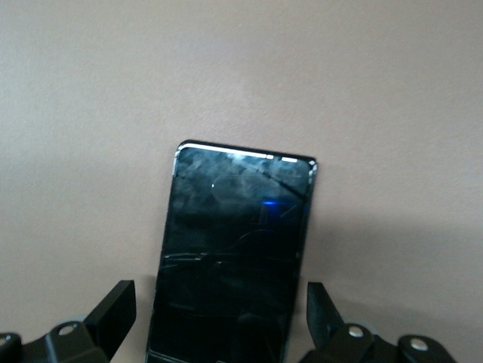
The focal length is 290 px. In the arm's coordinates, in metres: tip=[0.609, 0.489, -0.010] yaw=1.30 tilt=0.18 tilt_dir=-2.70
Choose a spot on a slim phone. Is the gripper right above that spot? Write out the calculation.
Slim phone: pixel (235, 250)
Where the gripper would land: (224, 289)
Error right in the image ≈ 0.008 m
Error up in the image ≈ 0.024 m
Image right, in the arm's axes = (cos(yaw), sin(yaw)) = (cos(1.30), sin(1.30)) = (0.267, 0.964)
Image up, in the arm's axes = (-sin(yaw), cos(yaw)) = (-0.964, 0.267)
Move = error right × image right + error up × image up = 0.008 × (0.267, 0.964) + 0.024 × (-0.964, 0.267) = (-0.021, 0.014) m
Goal = tip + move = (0.609, 0.489) + (-0.021, 0.014) = (0.588, 0.503) m
Distance to move = √((-0.021)² + 0.014²) = 0.025 m
Lined up (within 0.02 m)? 0.025 ≥ 0.02, so no
